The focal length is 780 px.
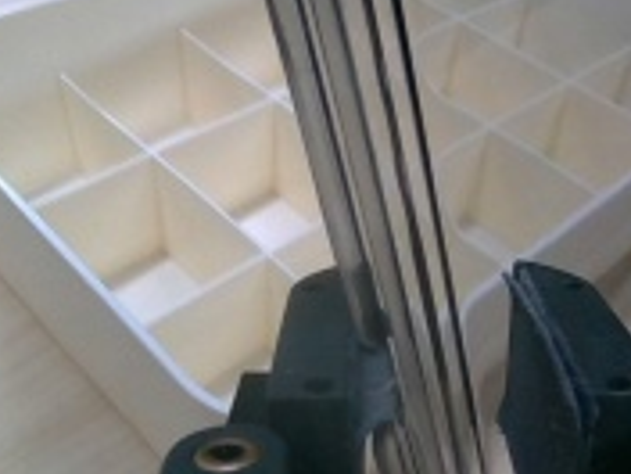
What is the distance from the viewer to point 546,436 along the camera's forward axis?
0.087m

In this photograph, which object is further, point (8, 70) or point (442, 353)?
point (8, 70)

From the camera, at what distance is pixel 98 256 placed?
0.289 m

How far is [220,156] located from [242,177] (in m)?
0.019

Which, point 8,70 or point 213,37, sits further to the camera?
point 213,37

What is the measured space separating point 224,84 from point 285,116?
37 mm

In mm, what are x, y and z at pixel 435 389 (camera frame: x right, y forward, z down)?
(14, 89, 18)

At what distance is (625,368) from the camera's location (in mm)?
80

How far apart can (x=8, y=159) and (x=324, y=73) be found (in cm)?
26.6

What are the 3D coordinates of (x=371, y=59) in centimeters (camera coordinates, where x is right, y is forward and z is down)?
(0.5, 7.6, -1.7)

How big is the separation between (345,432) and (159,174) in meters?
0.217

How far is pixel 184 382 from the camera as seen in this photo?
18.0 cm

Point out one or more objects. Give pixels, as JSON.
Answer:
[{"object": "tray", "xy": [16, 192]}]

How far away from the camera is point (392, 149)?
0.260 feet

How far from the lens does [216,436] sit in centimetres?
7.4

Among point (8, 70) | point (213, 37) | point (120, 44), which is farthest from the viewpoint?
point (213, 37)

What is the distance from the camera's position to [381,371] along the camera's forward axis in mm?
87

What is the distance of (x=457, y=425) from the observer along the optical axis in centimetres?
9.4
